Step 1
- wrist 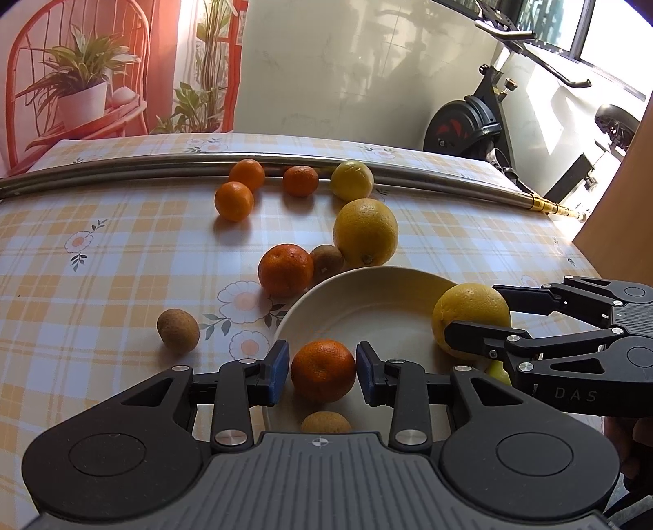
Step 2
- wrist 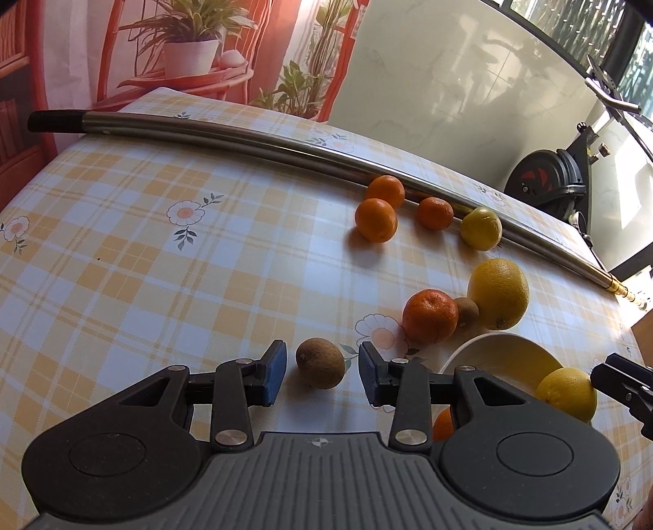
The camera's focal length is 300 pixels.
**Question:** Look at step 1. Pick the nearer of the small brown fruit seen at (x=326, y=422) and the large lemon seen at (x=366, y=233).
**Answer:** the small brown fruit

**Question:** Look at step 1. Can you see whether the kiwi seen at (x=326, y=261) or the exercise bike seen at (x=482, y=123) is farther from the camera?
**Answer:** the exercise bike

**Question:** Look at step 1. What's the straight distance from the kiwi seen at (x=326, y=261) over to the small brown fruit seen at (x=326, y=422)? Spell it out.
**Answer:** twelve centimetres

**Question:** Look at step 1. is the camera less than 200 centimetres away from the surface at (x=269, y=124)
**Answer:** yes

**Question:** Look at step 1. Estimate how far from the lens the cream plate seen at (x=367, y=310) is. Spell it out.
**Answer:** twenty-two centimetres

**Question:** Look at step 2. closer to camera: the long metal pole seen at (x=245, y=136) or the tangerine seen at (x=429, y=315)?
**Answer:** the tangerine

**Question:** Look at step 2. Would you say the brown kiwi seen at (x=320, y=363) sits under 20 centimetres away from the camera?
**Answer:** yes

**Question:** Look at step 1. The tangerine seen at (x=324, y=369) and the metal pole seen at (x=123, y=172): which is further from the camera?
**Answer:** the metal pole

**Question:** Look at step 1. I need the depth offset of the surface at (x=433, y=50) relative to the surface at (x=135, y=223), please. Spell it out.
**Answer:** eighty-eight centimetres

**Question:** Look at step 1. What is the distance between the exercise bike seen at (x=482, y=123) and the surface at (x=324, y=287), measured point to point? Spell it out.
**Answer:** one hundred twenty centimetres

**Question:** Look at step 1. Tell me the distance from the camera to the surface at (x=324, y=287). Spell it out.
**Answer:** twenty centimetres

